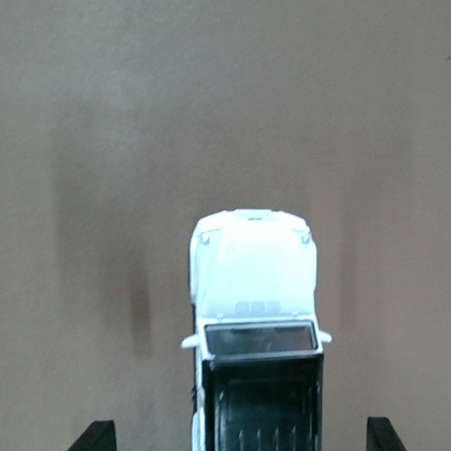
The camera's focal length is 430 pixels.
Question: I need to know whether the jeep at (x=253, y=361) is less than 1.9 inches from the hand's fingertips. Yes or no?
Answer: yes

